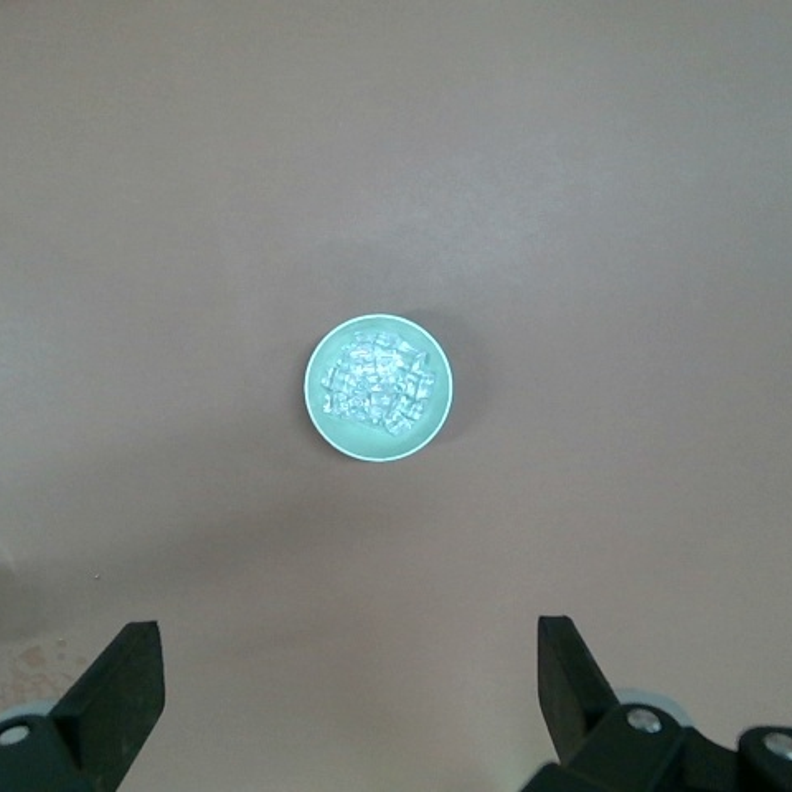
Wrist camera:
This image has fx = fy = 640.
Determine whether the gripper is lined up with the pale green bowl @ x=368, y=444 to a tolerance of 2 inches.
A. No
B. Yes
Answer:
B
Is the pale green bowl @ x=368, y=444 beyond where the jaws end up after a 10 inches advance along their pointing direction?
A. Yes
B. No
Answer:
A
